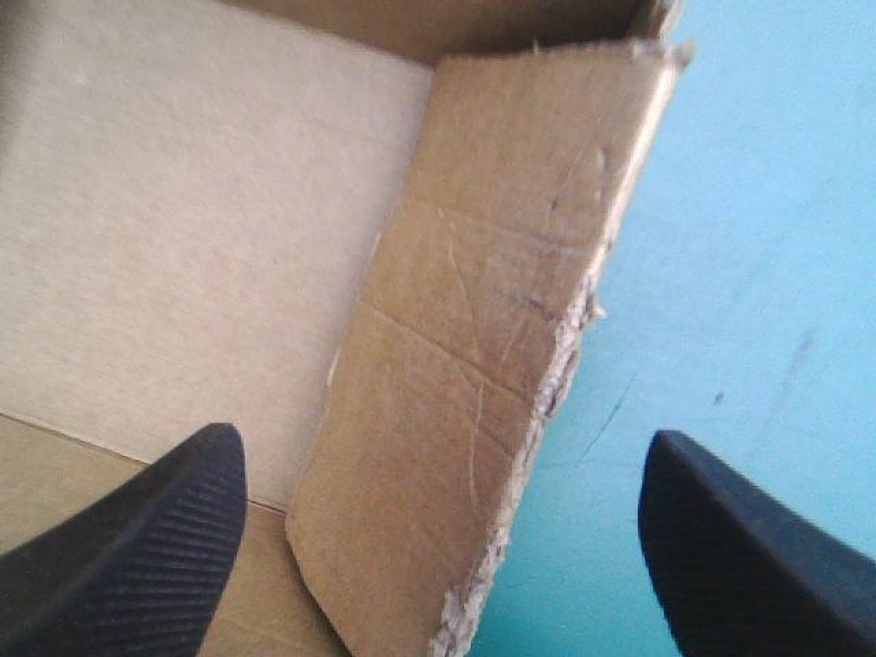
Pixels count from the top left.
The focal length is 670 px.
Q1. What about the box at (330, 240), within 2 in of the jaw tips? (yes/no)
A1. no

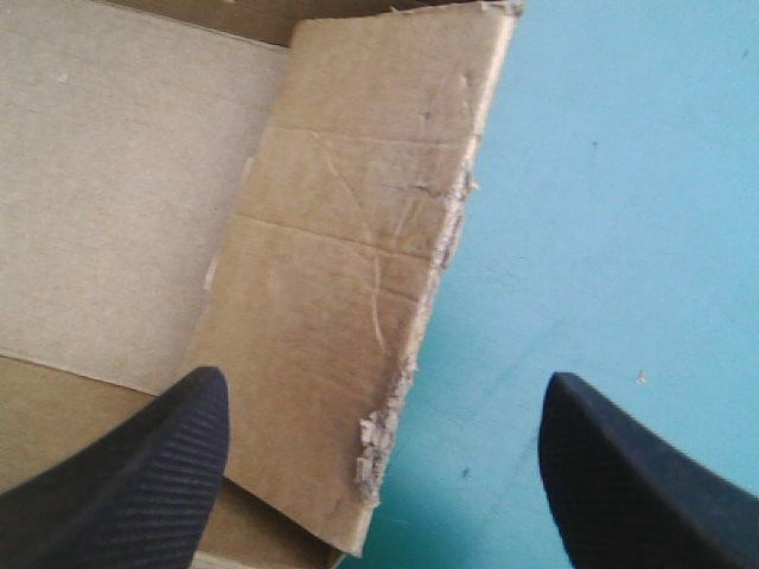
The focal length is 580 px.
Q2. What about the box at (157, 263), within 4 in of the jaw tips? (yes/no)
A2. no

